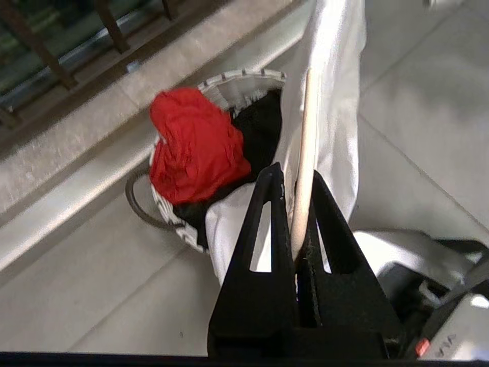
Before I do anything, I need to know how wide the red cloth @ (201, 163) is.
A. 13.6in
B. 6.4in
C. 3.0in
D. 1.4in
B. 6.4in
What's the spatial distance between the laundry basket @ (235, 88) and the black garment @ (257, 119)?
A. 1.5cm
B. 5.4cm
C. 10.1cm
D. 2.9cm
C. 10.1cm
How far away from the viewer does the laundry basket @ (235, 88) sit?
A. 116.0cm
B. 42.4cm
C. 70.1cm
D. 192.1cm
C. 70.1cm
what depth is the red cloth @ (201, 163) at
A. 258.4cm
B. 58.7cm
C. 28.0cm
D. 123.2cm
B. 58.7cm
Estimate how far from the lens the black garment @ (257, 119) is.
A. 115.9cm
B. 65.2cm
B. 65.2cm
